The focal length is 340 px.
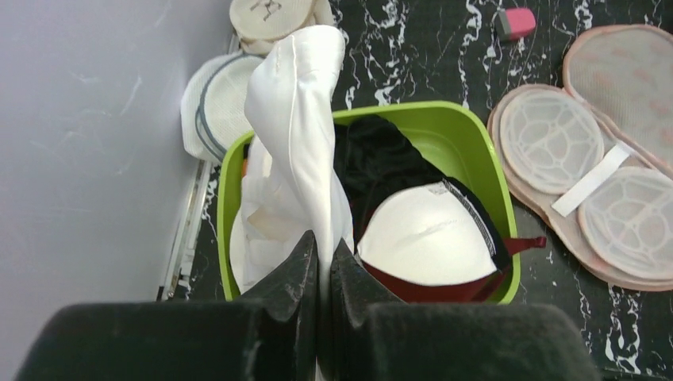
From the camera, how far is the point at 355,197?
0.401m

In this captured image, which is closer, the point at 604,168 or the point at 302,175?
the point at 302,175

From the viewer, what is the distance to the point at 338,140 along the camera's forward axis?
43.8cm

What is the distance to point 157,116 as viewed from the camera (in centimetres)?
47.2

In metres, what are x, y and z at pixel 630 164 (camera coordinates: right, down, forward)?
(0.416, -0.040, 0.469)

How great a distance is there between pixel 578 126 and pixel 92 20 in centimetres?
61.8

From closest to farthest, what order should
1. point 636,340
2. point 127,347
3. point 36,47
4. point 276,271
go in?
point 127,347, point 276,271, point 36,47, point 636,340

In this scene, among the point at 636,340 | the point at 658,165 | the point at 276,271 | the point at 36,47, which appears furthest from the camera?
the point at 658,165

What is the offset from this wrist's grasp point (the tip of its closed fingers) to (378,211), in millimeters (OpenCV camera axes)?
(55, 1, 225)

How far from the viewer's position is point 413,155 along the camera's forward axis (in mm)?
457

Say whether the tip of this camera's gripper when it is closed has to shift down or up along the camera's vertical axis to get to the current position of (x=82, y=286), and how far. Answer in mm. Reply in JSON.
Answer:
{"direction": "down", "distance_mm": 85}

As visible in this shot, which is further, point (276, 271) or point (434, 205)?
point (434, 205)

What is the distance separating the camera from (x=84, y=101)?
352mm

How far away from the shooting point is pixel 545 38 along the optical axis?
53.7 centimetres

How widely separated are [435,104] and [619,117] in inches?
10.98

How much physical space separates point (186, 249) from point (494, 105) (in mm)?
526

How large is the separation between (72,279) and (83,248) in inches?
1.30

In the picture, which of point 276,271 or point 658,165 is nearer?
point 276,271

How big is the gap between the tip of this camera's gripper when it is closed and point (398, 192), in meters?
0.252

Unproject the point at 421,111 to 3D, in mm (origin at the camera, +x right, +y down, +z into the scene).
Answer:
(119, -108, 451)

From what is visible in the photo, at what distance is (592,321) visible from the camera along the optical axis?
1.435ft

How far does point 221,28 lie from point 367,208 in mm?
455

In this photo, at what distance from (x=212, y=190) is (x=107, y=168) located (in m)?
0.169

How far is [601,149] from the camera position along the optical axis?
0.468 meters

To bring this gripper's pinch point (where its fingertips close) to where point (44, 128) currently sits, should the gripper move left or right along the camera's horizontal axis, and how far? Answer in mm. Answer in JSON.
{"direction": "left", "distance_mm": 263}

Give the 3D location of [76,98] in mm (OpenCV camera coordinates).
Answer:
(-257, -97, 343)

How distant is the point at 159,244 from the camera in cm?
51.1
